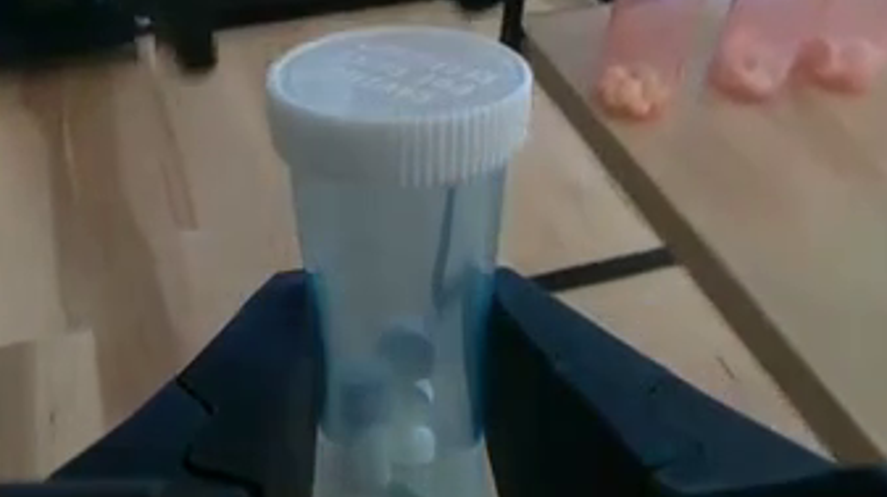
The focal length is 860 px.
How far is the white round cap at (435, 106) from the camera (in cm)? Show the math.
Physical size ≈ 2.6 cm
Edges: (269, 106), (530, 106)
Size in pixels = 530 − 269 = 261 px
Distance = focal length × physical size ÷ size in pixels = 860 × 2.6 ÷ 261 = 8.6 cm
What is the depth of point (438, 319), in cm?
9.2
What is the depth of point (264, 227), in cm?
42.2
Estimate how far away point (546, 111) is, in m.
0.495
